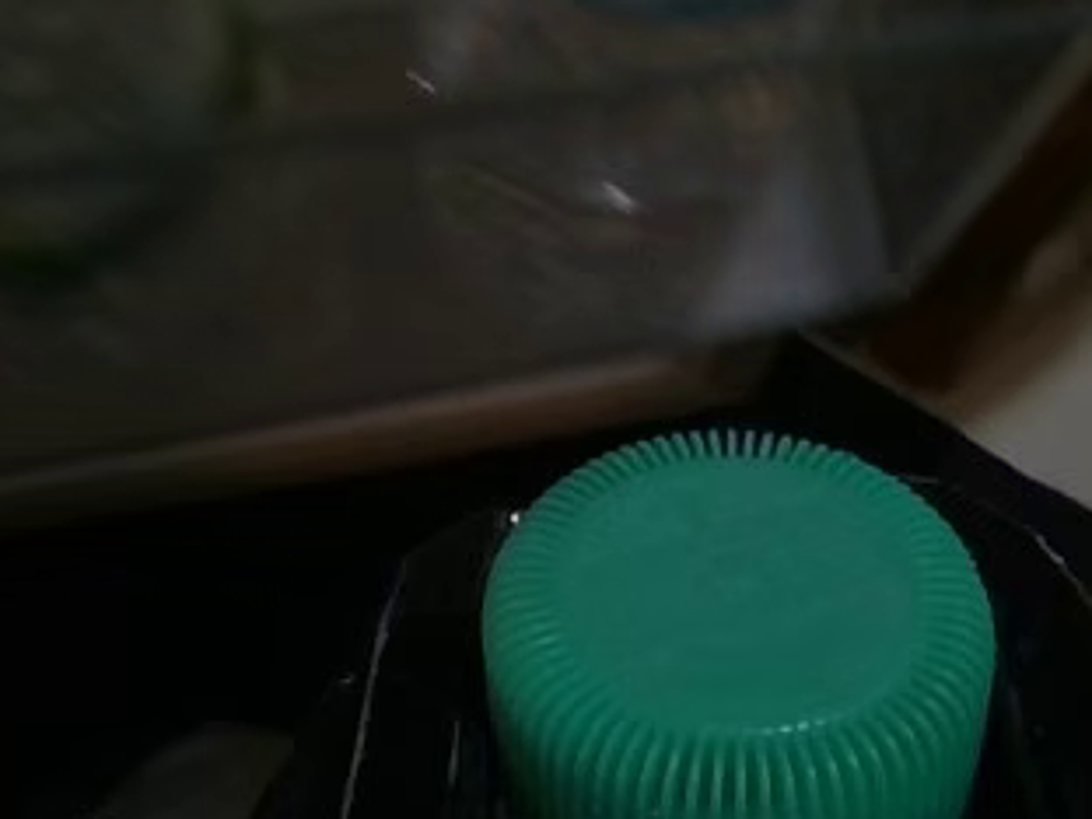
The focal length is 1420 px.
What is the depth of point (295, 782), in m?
0.07
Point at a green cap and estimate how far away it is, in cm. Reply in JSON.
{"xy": [740, 684], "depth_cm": 6.8}
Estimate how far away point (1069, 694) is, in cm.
7.3
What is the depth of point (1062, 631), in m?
0.08
